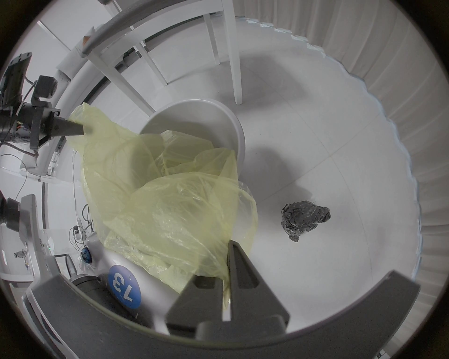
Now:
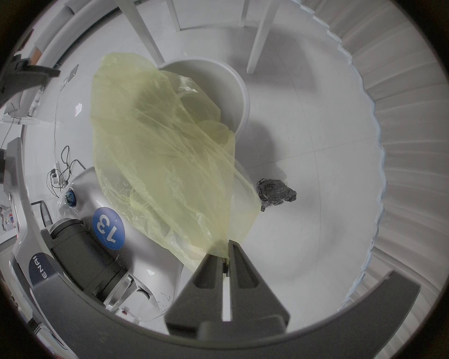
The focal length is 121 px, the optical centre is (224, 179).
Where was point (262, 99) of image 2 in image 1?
[259, 124]
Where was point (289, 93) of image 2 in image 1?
[283, 108]
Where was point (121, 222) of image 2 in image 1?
[135, 280]
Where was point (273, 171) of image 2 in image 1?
[296, 192]
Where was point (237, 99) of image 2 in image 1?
[229, 128]
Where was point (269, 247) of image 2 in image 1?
[314, 278]
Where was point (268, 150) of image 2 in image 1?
[282, 172]
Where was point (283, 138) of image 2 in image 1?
[293, 154]
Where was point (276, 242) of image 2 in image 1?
[321, 270]
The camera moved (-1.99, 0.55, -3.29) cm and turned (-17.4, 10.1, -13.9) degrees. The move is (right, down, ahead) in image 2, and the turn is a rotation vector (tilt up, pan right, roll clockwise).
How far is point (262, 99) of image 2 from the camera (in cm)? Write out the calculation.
Same point in image 1: (259, 124)
Lens distortion: too large to triangulate
Depth by eye ~ 40.7 cm
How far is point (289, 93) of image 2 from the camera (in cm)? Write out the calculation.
Same point in image 1: (283, 108)
Lens distortion: too large to triangulate
Depth by eye ~ 40.4 cm
